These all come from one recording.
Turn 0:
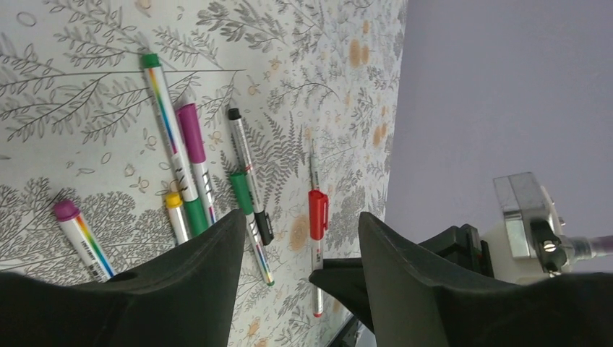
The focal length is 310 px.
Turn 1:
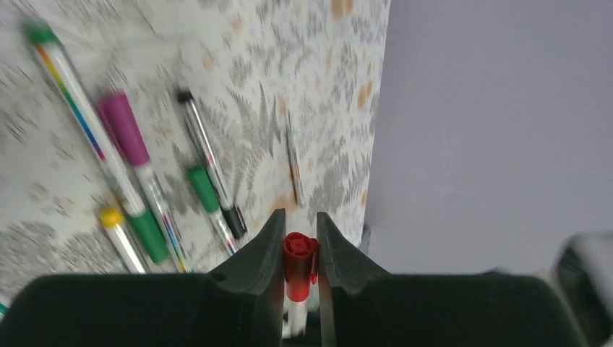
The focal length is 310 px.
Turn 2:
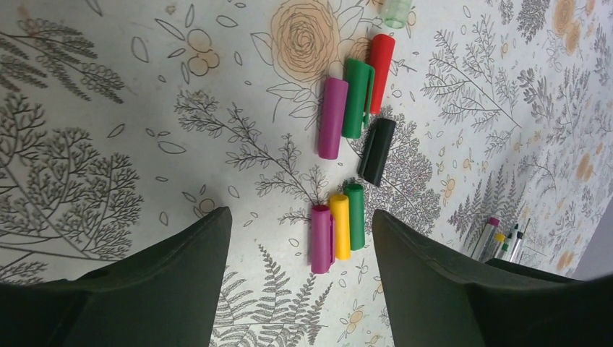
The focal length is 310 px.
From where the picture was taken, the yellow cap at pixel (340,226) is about 18.5 cm away.
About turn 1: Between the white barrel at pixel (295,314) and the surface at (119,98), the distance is 39.7 cm.
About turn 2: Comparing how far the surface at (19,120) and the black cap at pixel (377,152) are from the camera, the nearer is the surface at (19,120).
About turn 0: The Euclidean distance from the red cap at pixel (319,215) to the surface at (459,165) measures 54.8 cm.
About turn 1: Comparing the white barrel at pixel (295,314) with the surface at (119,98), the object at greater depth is the white barrel at pixel (295,314).
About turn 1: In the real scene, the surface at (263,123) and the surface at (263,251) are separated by 21.2 cm, point to point.
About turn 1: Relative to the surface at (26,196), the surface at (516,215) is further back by 49.1 cm.
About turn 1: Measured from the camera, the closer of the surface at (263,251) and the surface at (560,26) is the surface at (263,251).
